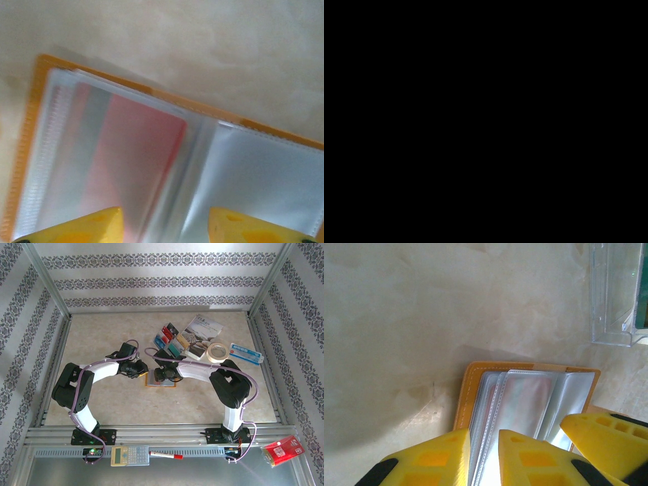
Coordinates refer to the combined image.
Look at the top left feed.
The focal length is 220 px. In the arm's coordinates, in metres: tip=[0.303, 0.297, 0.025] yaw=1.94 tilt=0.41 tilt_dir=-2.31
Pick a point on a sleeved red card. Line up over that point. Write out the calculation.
Sleeved red card: pixel (137, 149)
Going straight down, the gripper lands at: (169, 209)
Offset right in the image: about -0.015 m
Offset up in the image: about 0.028 m
Image right, in the arm's axes = (cos(yaw), sin(yaw)) = (cos(1.94), sin(1.94)) = (-0.361, 0.933)
Image up, in the arm's axes = (-sin(yaw), cos(yaw)) = (-0.933, -0.361)
Move = offset right * image right + offset up * image up = -0.015 * (-0.361, 0.933) + 0.028 * (-0.933, -0.361) = (-0.021, -0.024) m
Target = tip + move = (0.303, 0.297) + (-0.021, -0.024) = (0.282, 0.273) m
Length of the move = sqrt((-0.021)^2 + (-0.024)^2) = 0.032 m
Lined up before moving (within 0.02 m)? 0.032 >= 0.02, so no
